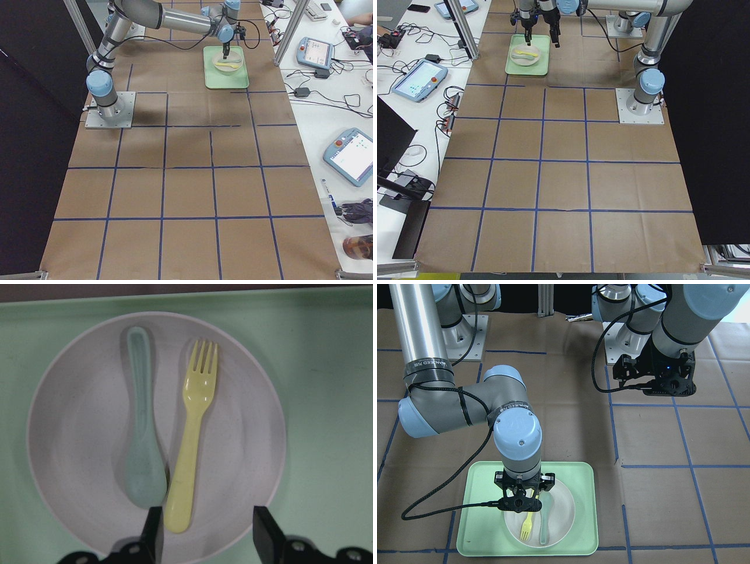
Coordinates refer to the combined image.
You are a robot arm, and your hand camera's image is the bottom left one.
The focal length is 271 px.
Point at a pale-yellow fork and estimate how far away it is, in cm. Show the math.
Pixel: (190, 459)
Edge pixels: (172, 531), (208, 342)
Size in pixels = sqrt((208 - 172)^2 + (531 - 342)^2) = 192 px
Real size ≈ 15.8 cm
Depth = focal length * real size / size in pixels = 271 * 15.8 / 192 = 22.3 cm
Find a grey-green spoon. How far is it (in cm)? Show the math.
Pixel: (140, 453)
Edge pixels: (127, 331), (148, 508)
Size in pixels = sqrt((148 - 127)^2 + (508 - 331)^2) = 178 px
Real size ≈ 14.5 cm
Depth = focal length * real size / size in pixels = 271 * 14.5 / 178 = 22.1 cm
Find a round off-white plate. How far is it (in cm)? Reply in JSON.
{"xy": [76, 429], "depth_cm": 22.4}
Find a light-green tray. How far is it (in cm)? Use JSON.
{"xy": [326, 400], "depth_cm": 22.7}
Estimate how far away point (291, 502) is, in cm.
23.6
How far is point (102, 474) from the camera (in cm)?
22.8
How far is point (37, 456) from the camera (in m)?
0.21
